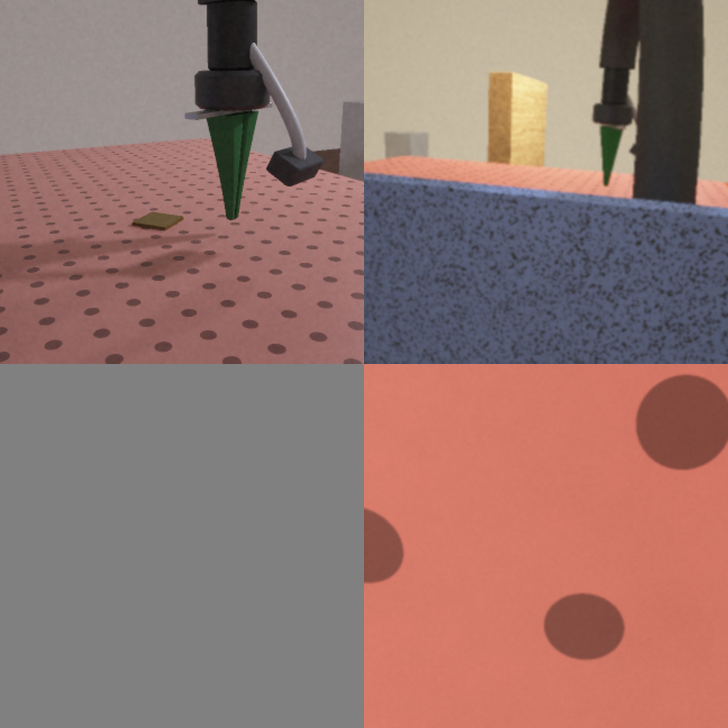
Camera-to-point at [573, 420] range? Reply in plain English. It's about 8.0 cm away.
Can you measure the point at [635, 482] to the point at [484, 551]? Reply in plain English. 2.5 cm or so.
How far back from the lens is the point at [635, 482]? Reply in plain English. The point at [635, 482] sits about 8.2 cm away.
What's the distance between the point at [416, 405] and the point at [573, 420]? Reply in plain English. approx 2.0 cm
